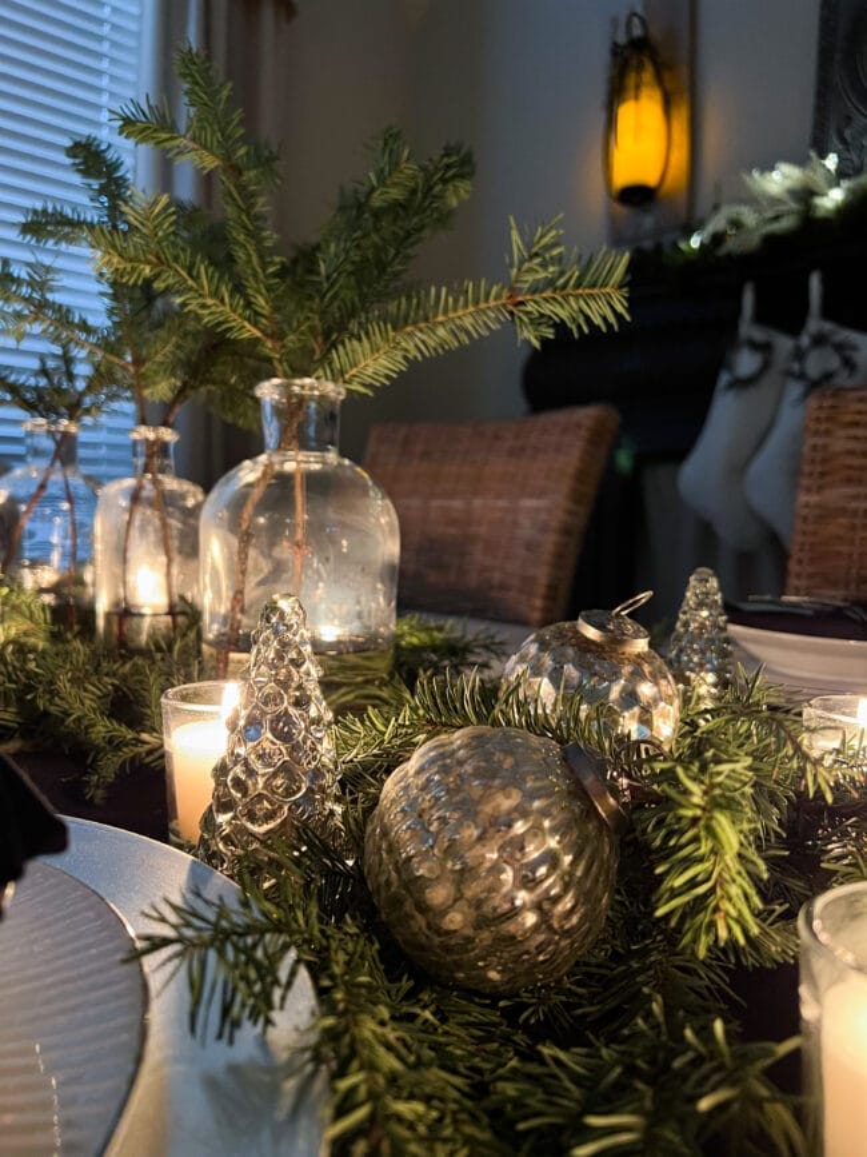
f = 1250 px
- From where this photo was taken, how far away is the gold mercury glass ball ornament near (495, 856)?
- 412 mm.
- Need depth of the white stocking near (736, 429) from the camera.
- 2021 mm.
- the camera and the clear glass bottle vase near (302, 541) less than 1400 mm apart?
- Yes.
